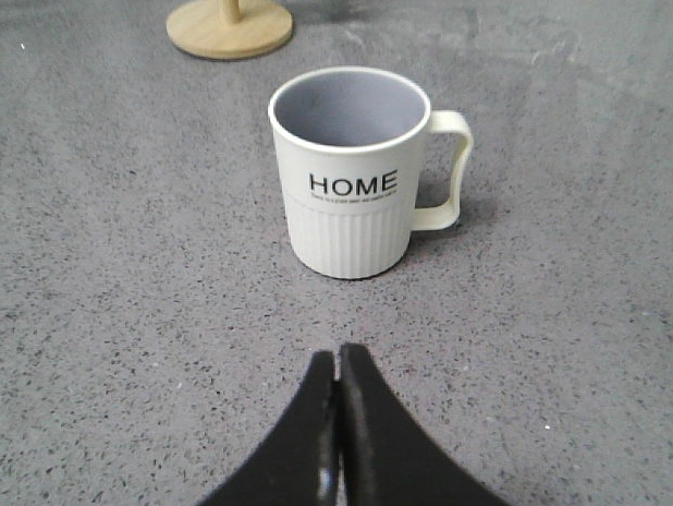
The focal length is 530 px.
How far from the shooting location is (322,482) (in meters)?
0.070

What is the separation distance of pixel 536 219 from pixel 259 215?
0.597 ft

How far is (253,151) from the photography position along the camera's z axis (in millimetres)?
409

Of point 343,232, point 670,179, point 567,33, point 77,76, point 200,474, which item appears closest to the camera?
point 200,474

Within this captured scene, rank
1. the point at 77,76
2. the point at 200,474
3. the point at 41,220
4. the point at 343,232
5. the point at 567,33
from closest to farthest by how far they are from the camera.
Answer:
the point at 200,474 → the point at 343,232 → the point at 41,220 → the point at 77,76 → the point at 567,33

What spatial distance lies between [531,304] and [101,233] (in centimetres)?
26.7

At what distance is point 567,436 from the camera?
25.0 cm

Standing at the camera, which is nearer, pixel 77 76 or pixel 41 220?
pixel 41 220

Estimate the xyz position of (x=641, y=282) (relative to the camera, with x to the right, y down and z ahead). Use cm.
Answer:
(17.6, 1.7, 31.3)

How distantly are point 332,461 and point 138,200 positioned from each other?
32.7 centimetres

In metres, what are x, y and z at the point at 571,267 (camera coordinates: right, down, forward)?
(0.140, 0.009, 0.322)

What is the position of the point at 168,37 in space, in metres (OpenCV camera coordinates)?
(-0.172, -0.220, 0.548)

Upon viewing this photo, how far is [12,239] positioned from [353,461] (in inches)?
13.18

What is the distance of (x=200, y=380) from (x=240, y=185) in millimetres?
155

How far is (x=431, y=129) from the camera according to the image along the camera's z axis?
279 millimetres

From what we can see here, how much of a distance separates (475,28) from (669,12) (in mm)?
216

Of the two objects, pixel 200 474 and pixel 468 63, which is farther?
pixel 468 63

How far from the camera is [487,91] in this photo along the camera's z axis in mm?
465

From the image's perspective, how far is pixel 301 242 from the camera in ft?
1.018

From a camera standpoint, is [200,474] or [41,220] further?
[41,220]

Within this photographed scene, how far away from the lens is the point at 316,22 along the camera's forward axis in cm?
57.0

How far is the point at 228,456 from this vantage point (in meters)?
0.245

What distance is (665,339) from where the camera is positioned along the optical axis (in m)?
0.286
